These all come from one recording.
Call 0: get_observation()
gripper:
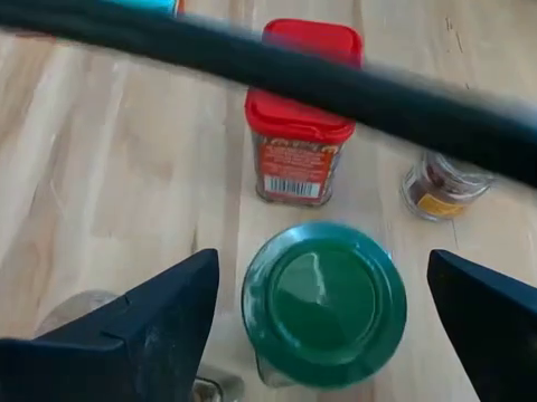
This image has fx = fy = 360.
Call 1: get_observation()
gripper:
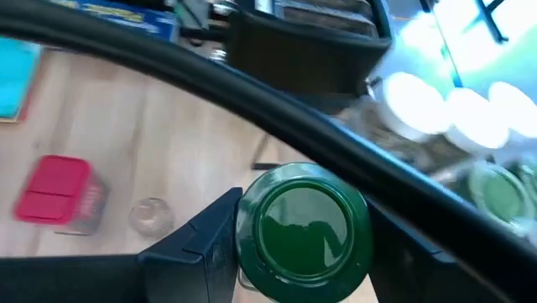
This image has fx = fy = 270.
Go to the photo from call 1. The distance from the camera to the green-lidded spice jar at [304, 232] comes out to 8.1 cm.
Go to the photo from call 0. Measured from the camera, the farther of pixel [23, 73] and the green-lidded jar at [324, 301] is pixel [23, 73].
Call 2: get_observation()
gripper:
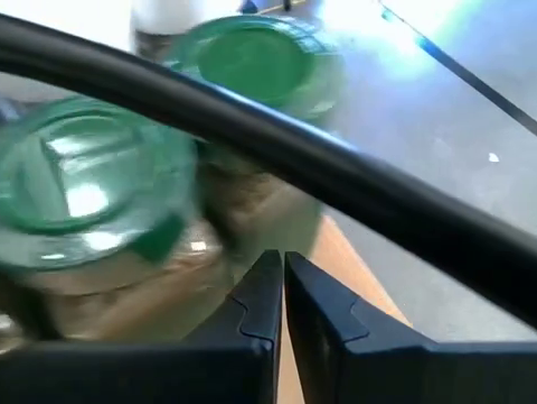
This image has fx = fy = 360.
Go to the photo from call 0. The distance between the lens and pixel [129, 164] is 23.6 cm.
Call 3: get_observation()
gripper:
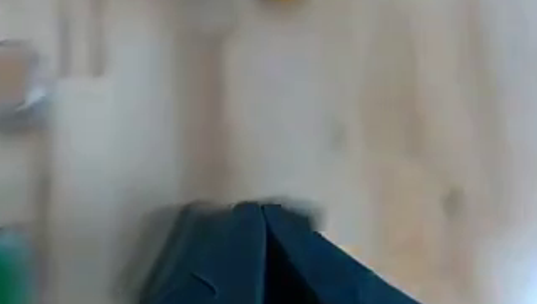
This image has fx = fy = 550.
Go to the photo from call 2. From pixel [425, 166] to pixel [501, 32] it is 110.7 cm.
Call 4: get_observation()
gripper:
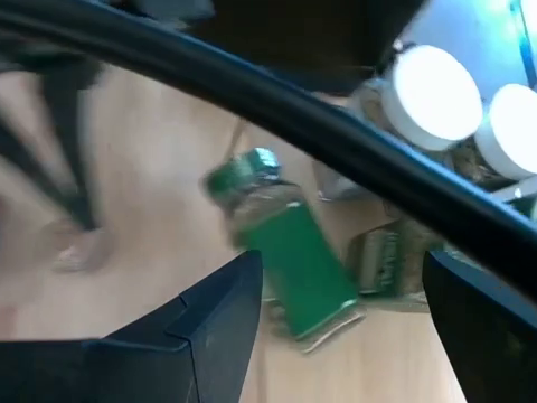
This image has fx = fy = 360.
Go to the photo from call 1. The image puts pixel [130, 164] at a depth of 36.6 cm.
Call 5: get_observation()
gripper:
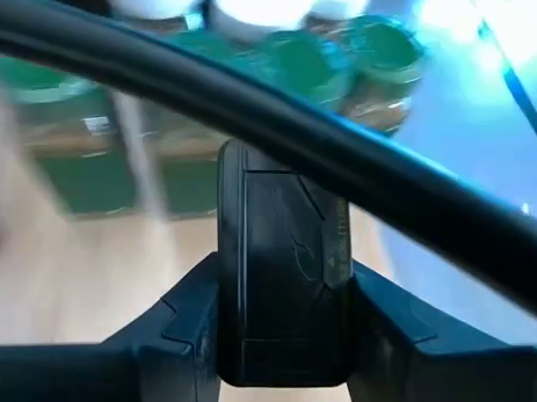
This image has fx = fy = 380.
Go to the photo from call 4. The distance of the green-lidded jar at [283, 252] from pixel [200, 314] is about 11.7 cm.
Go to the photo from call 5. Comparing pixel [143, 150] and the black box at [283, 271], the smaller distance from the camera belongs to the black box at [283, 271].
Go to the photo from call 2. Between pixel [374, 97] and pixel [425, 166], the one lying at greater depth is pixel [374, 97].
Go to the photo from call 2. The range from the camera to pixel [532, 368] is 3.6 cm.
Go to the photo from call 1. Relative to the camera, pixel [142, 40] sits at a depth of 4.9 cm.
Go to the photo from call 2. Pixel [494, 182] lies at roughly 142.9 cm from the camera.
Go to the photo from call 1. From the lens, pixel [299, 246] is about 8.0 cm away.
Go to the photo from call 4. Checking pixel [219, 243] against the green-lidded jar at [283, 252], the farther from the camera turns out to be pixel [219, 243].
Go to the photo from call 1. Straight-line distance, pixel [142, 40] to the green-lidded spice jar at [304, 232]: 6.3 cm.
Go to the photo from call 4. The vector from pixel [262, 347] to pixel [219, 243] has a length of 16.7 cm.
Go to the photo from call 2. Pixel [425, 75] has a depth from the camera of 178.0 cm.
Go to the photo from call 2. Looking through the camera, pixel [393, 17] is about 205.1 cm away.
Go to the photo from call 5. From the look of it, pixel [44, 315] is 32.4 cm from the camera.
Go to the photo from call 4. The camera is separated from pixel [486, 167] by 16.2 cm.
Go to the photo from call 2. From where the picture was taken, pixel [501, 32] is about 198.3 cm away.
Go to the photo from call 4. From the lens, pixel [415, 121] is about 14.3 cm away.
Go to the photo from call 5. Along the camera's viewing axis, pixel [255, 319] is 7.9 cm out.
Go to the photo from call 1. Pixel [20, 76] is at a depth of 36.3 cm.
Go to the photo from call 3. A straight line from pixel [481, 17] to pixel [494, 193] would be 13.8 cm long.
